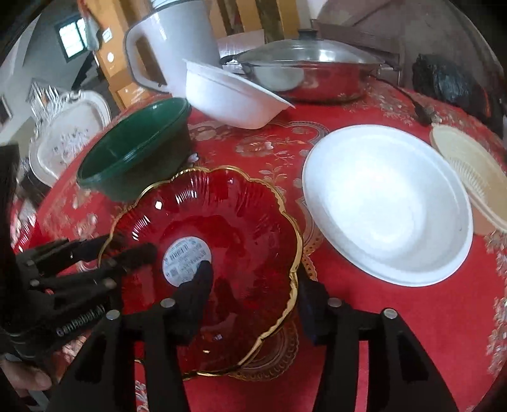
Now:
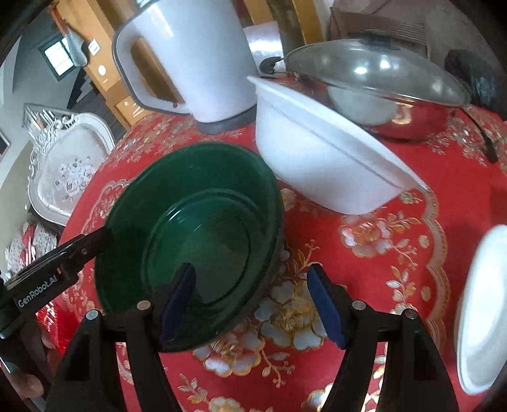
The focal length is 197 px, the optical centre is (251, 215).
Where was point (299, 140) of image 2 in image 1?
[194, 79]
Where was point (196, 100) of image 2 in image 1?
[174, 82]
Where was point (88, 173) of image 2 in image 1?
[83, 144]
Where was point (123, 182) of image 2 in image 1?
hidden
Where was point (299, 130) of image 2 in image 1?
[194, 74]
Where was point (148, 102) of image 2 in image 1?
[141, 80]
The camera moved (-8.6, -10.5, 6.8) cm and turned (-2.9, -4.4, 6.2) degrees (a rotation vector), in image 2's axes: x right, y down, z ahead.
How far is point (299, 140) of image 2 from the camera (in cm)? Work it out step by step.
Same point in image 1: (194, 79)
Lens distortion: too large to triangulate
Depth by eye ≈ 9.1 cm
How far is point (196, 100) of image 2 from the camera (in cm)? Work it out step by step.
Same point in image 1: (174, 82)
Lens distortion: too large to triangulate
Depth by eye ≈ 25.0 cm
